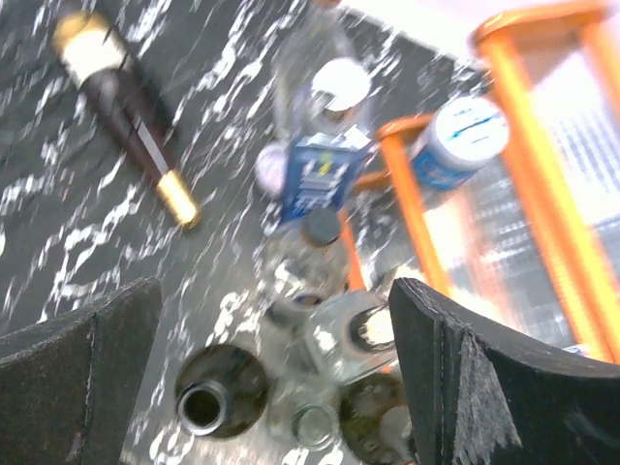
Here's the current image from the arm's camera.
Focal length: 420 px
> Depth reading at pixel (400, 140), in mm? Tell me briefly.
Around 435 mm.
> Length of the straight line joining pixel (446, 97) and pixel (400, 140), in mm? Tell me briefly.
About 268 mm apart.
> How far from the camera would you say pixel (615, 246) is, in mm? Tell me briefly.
About 294 mm.
